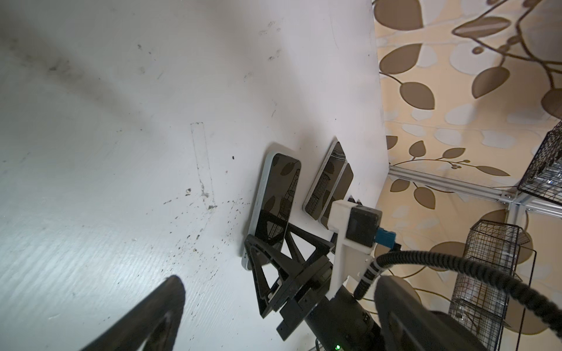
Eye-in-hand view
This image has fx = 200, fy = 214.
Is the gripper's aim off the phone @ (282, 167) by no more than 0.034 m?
yep
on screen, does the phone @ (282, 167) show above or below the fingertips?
above
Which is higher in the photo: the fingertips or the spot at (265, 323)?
the fingertips
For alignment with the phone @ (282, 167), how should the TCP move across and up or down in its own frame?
0.005 m right; 0.021 m down
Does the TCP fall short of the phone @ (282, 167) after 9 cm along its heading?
yep
